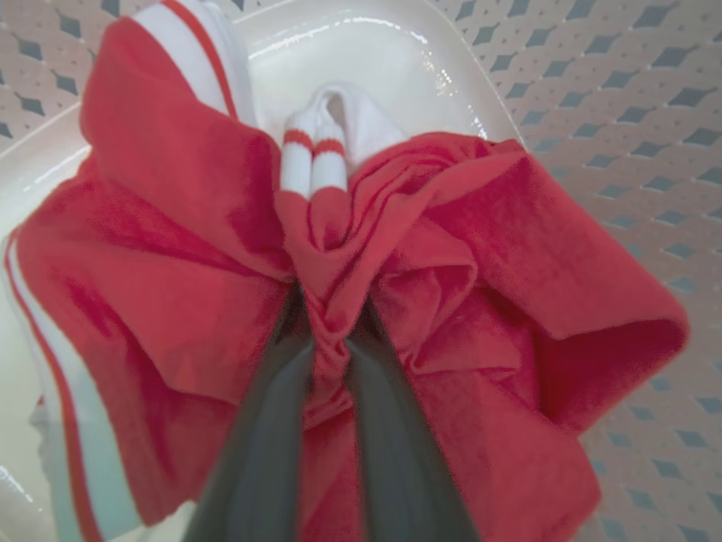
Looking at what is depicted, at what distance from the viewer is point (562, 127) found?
0.526 ft

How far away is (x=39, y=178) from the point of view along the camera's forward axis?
0.397 ft

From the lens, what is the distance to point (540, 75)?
0.15m

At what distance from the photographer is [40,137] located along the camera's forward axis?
4.49 inches

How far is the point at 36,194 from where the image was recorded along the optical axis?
0.396 ft

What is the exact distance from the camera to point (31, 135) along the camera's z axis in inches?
4.37

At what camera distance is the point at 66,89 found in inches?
4.21
